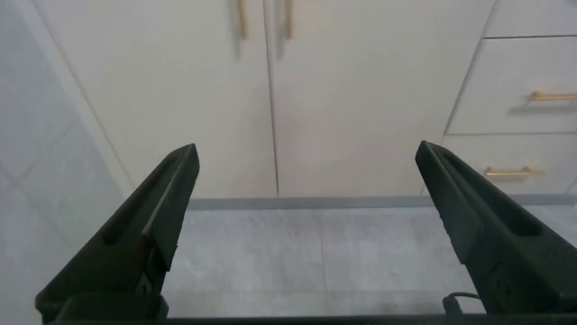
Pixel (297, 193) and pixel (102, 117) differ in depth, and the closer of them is pixel (102, 117).
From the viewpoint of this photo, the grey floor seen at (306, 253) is 780mm away.
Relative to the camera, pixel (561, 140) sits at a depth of 674mm.
